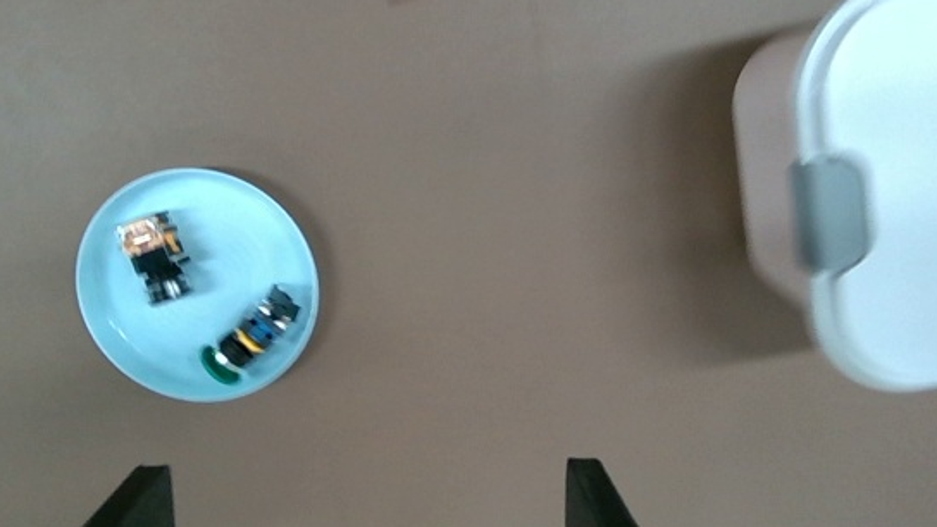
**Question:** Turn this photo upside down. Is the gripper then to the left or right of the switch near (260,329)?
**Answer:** left

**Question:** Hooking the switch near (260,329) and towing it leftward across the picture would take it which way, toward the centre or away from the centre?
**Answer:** away from the centre

